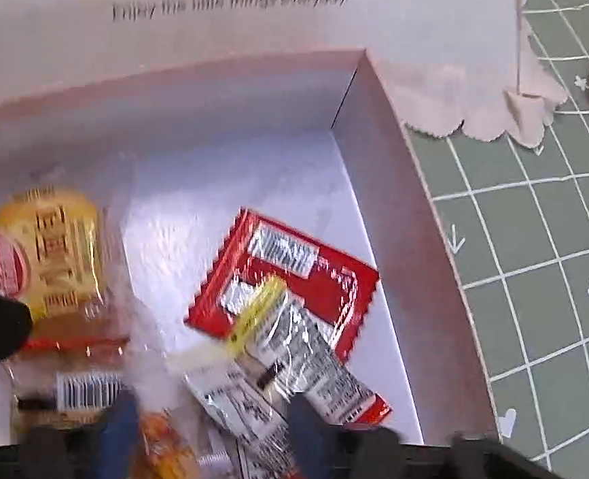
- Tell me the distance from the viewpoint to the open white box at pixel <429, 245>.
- The open white box at pixel <429, 245> lies at roughly 0.192 metres from the camera.
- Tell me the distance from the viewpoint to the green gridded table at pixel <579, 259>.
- The green gridded table at pixel <579, 259> lies at roughly 0.280 metres from the camera.
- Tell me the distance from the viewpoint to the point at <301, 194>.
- The point at <301, 194> lies at roughly 0.250 metres from the camera.
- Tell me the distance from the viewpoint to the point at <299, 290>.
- The point at <299, 290> lies at roughly 0.226 metres from the camera.
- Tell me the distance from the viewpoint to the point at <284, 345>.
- The point at <284, 345> lies at roughly 0.199 metres from the camera.
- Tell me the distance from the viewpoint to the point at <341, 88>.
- The point at <341, 88> lies at roughly 0.231 metres from the camera.
